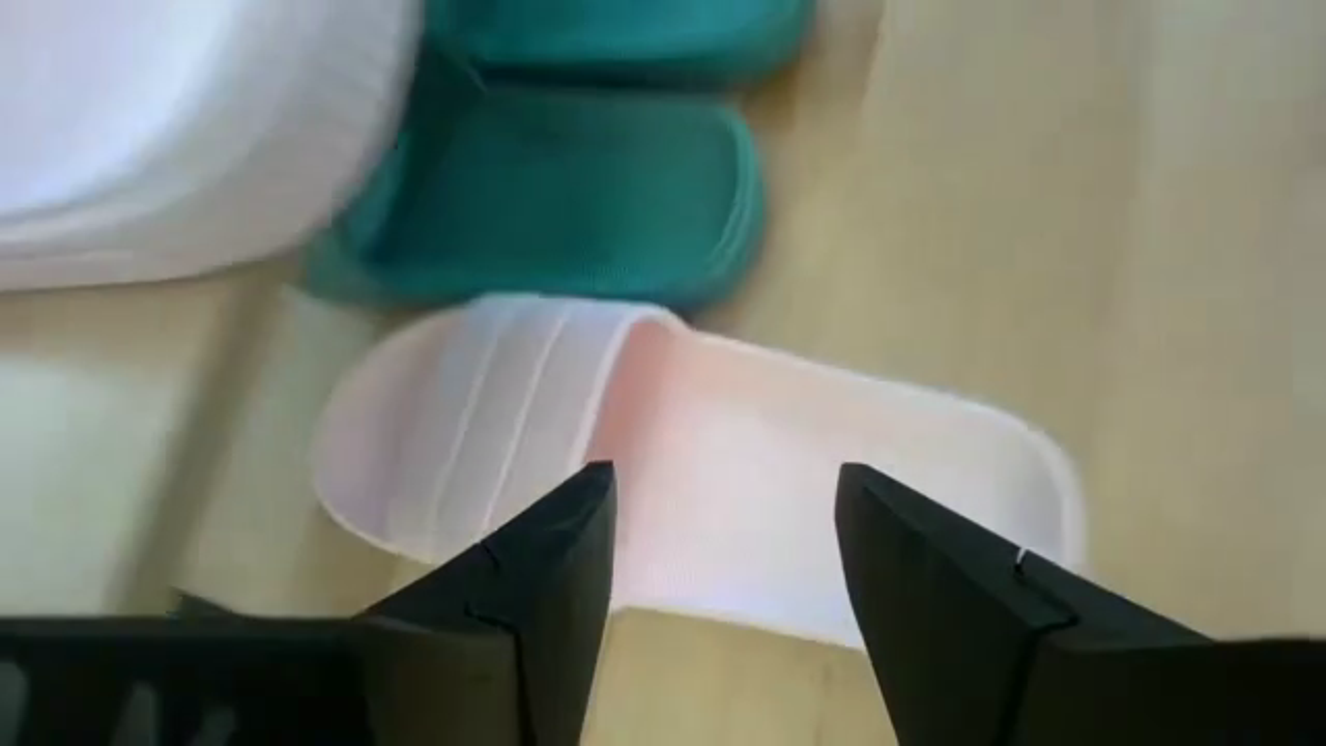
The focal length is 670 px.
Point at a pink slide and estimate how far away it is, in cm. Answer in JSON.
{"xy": [527, 386], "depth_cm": 22.5}
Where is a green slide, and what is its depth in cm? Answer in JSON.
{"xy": [560, 193], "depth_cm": 25.3}
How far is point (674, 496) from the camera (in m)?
0.22
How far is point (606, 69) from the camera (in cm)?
25.9
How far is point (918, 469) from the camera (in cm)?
21.0
